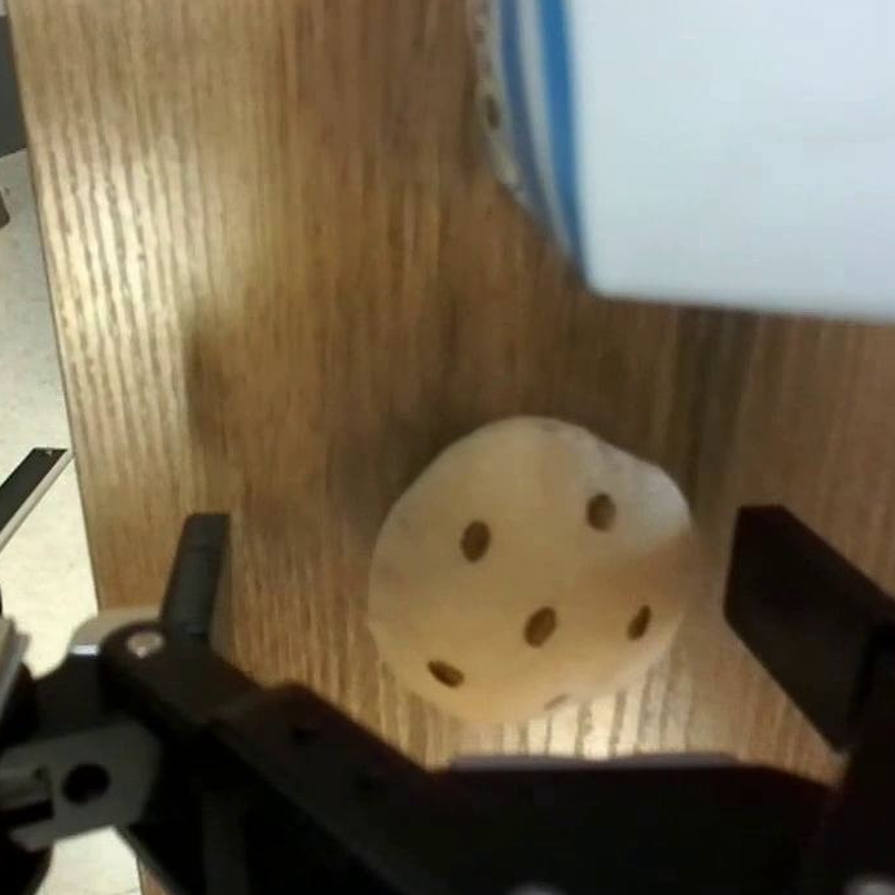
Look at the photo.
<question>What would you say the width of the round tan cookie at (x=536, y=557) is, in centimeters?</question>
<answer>5.6 centimeters</answer>
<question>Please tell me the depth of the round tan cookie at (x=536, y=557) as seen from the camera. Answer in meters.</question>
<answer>0.163 meters</answer>
